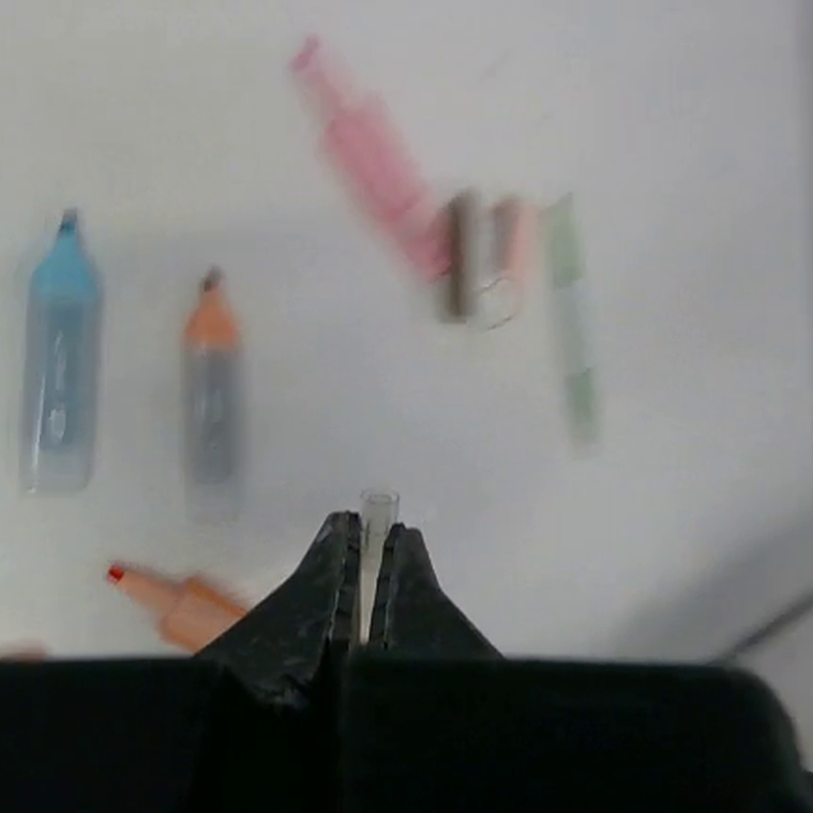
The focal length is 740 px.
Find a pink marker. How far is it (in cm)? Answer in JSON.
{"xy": [362, 141], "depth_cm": 36.1}
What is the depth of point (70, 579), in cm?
30.3
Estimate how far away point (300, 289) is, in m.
0.35
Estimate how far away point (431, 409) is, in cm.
39.9
